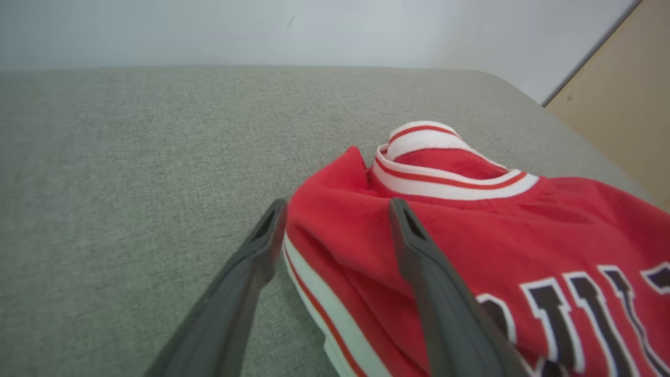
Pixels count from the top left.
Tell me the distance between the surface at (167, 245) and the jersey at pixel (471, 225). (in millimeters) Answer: I'd say 138 millimetres.
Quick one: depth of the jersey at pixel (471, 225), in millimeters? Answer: Roughly 105 millimetres from the viewpoint.
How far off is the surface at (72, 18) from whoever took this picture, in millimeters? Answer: Around 265 millimetres.
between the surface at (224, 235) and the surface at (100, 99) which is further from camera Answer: The surface at (100, 99) sits farther back.
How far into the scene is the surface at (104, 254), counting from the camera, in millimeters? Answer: The camera is 112 millimetres from the surface at (104, 254).
